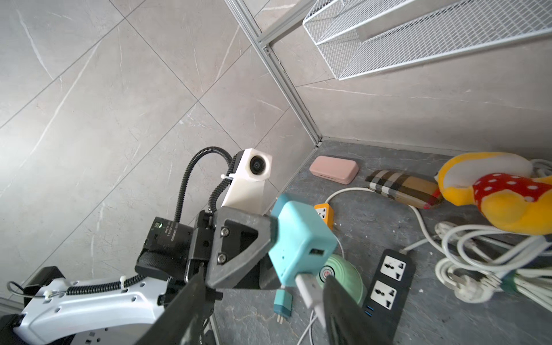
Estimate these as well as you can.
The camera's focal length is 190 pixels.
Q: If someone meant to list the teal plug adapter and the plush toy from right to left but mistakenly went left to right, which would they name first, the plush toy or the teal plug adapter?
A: the teal plug adapter
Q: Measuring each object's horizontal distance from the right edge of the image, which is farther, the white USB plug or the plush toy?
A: the white USB plug
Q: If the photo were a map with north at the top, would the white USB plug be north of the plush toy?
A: no
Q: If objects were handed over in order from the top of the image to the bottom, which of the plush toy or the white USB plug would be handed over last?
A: the white USB plug
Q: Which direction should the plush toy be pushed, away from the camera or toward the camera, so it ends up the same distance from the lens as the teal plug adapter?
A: toward the camera
